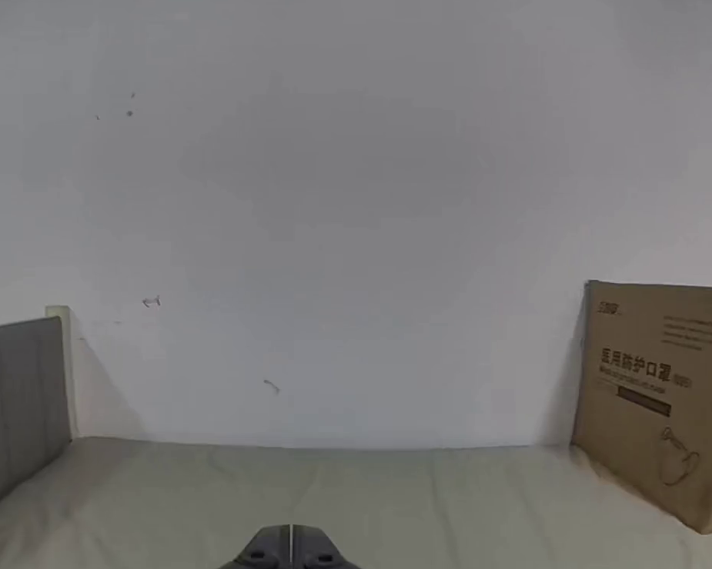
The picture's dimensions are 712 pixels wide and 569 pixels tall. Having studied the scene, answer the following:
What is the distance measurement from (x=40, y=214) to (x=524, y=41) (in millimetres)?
1568

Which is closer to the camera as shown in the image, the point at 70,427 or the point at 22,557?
the point at 22,557

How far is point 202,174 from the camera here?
111.6cm

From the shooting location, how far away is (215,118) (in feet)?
3.674

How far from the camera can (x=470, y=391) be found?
1.196 m

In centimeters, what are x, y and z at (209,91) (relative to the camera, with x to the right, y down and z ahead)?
(-39.1, -55.7, 111.8)

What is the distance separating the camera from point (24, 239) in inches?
41.56

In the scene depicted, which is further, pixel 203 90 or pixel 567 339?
pixel 567 339

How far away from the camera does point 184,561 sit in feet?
1.812

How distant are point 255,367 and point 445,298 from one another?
547mm

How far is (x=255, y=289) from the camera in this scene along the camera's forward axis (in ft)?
3.714

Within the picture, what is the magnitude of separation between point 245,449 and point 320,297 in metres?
0.452

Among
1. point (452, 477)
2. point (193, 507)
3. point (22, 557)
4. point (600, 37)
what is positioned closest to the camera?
point (22, 557)

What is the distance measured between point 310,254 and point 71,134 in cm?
80.8

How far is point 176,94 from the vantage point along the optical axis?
3.636 feet

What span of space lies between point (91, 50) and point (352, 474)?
1442 mm

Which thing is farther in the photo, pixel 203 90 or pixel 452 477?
pixel 203 90

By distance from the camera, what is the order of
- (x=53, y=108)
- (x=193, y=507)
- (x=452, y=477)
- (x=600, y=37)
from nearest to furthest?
1. (x=193, y=507)
2. (x=452, y=477)
3. (x=53, y=108)
4. (x=600, y=37)

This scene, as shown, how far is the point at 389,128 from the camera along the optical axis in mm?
1169

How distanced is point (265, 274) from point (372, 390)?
1.396 feet

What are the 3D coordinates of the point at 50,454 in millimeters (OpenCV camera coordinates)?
(-774, 419, 868)

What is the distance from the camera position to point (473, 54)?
1195 mm

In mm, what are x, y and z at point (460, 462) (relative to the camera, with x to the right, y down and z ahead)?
(283, 453, 1058)
